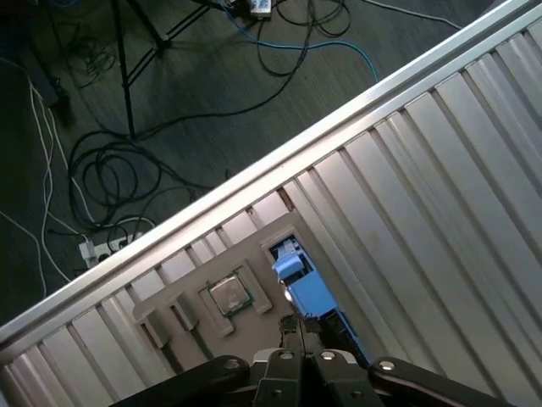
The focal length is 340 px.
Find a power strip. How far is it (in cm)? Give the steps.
Pixel: (93, 254)
Edge pixels: (82, 257), (124, 236)
Apparent size = sqrt((124 - 82)**2 + (257 - 236)**2) = 47 px
True size ~ 16.2 cm
Distance from the camera = focal length * true size / apparent size = 340 * 16.2 / 47 = 117.2 cm
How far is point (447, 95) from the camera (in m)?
0.363
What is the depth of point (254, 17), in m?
1.201
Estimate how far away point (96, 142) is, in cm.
120.7
